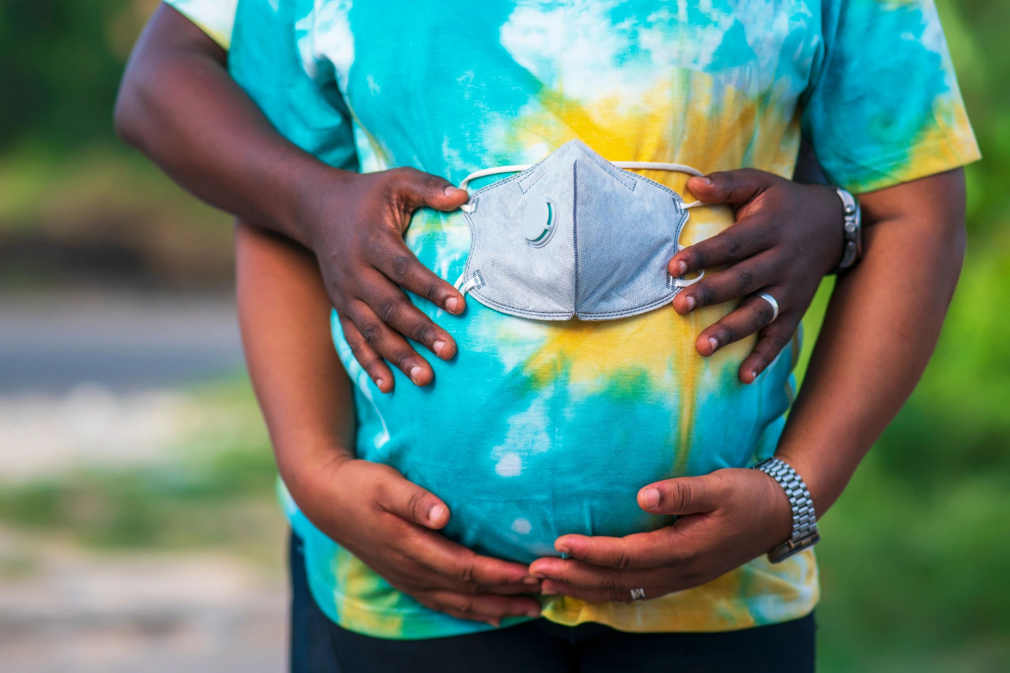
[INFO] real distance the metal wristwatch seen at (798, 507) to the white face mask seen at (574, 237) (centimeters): 25.9
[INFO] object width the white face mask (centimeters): 14.5
